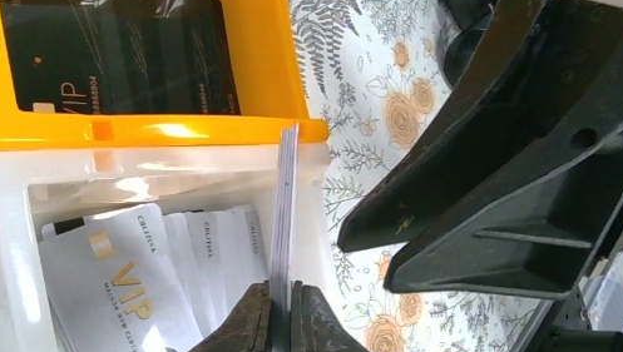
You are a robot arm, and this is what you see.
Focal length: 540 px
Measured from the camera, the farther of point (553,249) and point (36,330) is point (553,249).
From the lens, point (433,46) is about 18.9 inches away.
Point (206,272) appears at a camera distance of 10.5 inches.
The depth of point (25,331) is 5.7 inches.
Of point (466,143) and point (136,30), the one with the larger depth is point (136,30).
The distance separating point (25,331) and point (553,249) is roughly 7.3 inches.
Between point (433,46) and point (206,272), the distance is 12.2 inches.
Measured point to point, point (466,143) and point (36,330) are 6.4 inches apart.
